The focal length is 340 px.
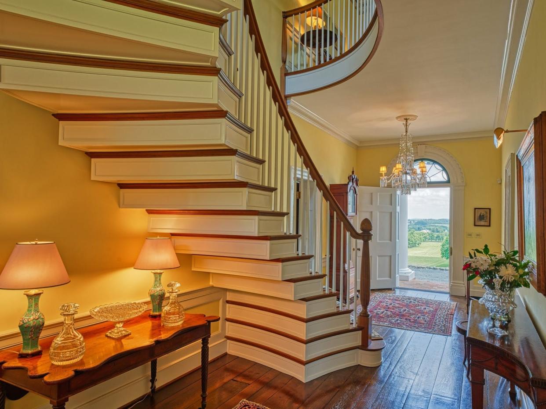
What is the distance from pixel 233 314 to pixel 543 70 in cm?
318

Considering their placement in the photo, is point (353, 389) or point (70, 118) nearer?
point (70, 118)

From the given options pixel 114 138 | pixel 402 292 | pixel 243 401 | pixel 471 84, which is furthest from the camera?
pixel 402 292

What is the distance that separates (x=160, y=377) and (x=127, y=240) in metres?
1.19

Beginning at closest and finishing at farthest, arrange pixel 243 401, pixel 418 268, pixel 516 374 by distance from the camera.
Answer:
pixel 516 374 < pixel 243 401 < pixel 418 268

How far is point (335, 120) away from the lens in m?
5.79

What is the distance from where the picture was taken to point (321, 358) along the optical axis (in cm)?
308

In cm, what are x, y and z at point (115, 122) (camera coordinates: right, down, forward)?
(-93, -49, 203)

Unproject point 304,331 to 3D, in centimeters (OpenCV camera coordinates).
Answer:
(28, 111, 301)

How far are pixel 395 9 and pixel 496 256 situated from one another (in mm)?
2049

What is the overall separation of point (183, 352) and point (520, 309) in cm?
273

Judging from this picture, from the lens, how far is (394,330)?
442 cm

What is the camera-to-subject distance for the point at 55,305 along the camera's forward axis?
7.16 ft

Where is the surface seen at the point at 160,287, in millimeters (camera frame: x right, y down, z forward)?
(-854, 628, 2596)

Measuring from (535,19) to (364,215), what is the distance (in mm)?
4729

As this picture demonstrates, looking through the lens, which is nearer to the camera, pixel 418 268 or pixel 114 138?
pixel 114 138

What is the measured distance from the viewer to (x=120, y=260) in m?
2.63

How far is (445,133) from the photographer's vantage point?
6.64m

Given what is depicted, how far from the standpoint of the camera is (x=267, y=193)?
255 cm

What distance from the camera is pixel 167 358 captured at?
295 centimetres

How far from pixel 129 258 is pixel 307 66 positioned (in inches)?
143

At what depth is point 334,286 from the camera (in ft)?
10.3

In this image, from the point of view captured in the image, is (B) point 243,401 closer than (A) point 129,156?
No
